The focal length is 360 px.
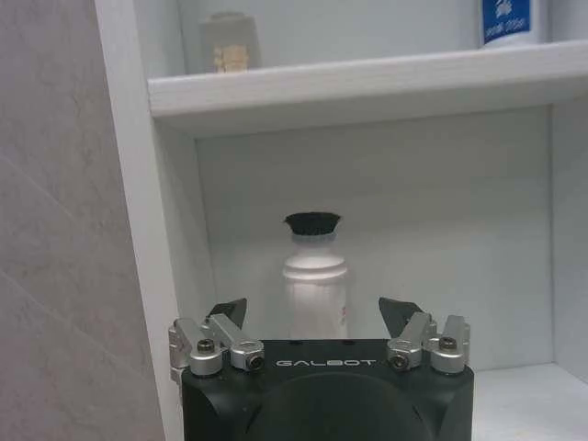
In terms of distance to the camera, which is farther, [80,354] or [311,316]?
[80,354]

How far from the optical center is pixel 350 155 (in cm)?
25.5

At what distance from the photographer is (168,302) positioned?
172 mm

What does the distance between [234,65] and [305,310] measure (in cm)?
14.2

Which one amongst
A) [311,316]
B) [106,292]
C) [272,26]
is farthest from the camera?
[106,292]

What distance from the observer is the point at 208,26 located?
19.8 centimetres

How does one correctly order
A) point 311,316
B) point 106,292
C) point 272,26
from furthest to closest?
point 106,292, point 272,26, point 311,316

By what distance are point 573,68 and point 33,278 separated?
0.369 m

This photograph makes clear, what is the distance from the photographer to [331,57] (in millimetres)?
245

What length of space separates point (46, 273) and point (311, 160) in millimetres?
221

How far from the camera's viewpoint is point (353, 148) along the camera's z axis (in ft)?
0.834

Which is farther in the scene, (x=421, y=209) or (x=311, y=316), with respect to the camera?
(x=421, y=209)

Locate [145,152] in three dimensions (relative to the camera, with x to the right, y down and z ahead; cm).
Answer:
(-6.9, -3.3, 16.5)

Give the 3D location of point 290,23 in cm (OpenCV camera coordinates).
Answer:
(-0.4, -13.6, 24.1)

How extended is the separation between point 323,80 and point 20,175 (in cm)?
24.1

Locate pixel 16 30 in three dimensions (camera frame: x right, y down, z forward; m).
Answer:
(-0.195, -0.135, 0.249)

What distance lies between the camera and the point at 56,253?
0.892ft

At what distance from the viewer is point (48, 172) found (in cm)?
26.3

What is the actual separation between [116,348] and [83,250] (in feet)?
0.269

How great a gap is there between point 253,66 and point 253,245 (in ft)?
0.395

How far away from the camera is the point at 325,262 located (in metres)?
0.202

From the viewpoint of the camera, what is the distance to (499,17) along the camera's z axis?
228mm
